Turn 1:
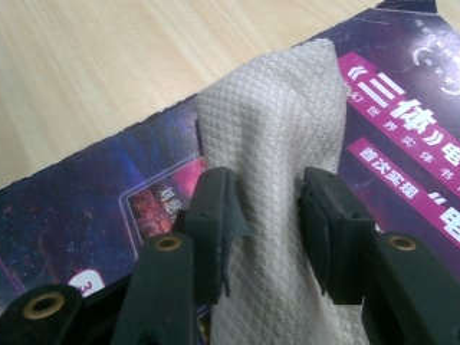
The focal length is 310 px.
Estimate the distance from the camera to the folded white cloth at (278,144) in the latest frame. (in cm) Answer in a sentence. Relative to the camera, the folded white cloth at (278,144) in the latest frame sits at a depth of 9.2 cm.
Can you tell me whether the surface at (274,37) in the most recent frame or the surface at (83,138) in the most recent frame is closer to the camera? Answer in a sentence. Weighing the surface at (274,37) in the most recent frame against the surface at (83,138) in the most recent frame for camera distance, the nearer is the surface at (83,138) in the most recent frame.
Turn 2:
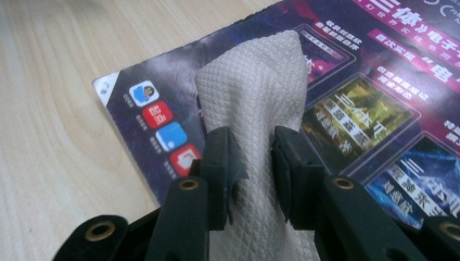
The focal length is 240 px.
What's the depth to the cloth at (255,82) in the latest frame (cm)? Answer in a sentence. Seen from the camera, the cloth at (255,82) in the latest frame lies at a depth of 9.4 cm.
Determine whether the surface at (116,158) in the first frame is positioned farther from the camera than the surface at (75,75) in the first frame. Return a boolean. false
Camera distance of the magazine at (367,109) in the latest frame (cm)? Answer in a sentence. The range from the camera to the magazine at (367,109) in the latest frame is 13.0 cm.
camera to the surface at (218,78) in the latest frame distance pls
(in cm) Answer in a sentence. The camera is separated from the surface at (218,78) in the latest frame by 9.8 cm.
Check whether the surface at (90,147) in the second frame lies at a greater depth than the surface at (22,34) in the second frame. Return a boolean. false
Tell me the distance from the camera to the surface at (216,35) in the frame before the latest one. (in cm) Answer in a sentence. The estimated depth of the surface at (216,35) in the frame before the latest one from the camera is 16.0 cm.
